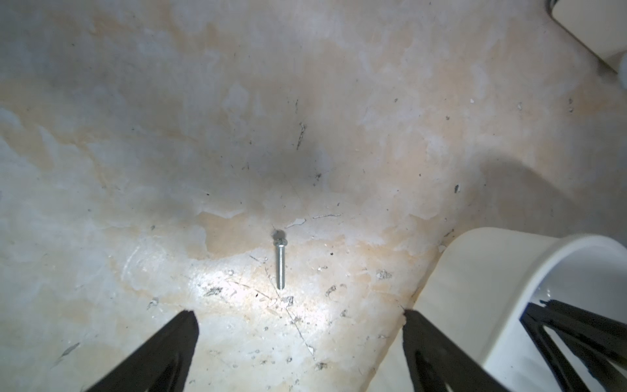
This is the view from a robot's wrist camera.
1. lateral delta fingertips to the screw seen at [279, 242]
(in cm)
From here, 1.6 cm to the left.
